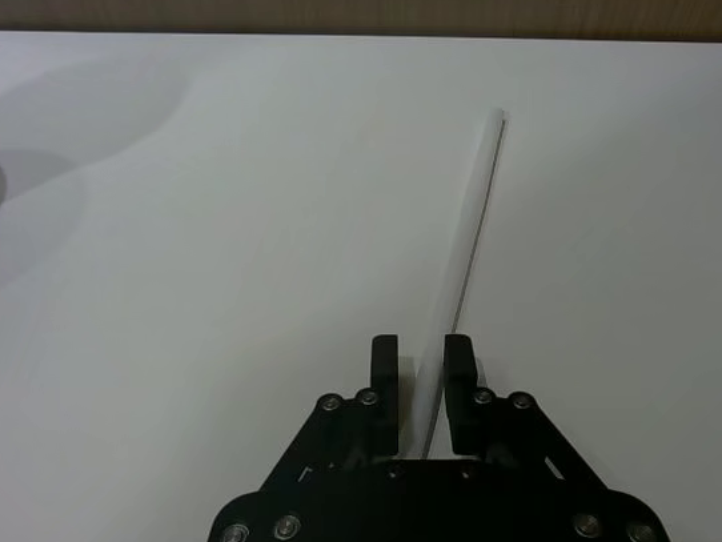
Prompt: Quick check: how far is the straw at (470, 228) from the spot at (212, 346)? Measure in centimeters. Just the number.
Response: 11.0

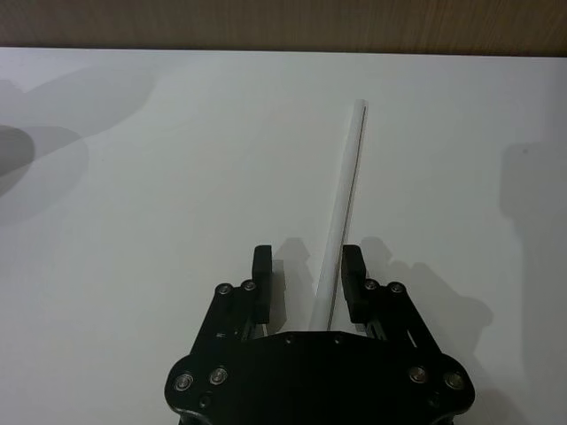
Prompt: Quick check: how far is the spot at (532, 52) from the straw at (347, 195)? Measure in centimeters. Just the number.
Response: 25.8

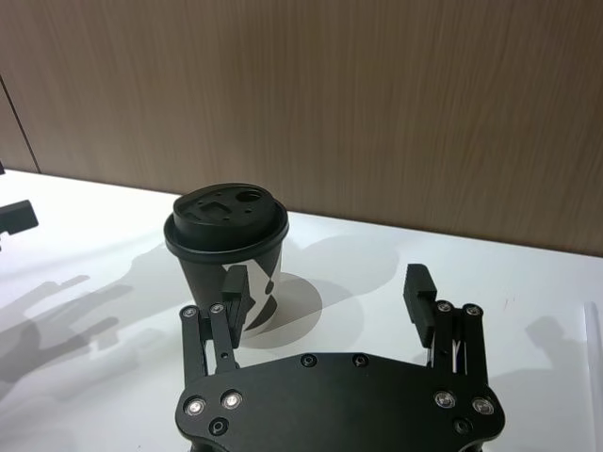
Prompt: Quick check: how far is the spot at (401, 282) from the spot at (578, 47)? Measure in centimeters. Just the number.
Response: 24.9

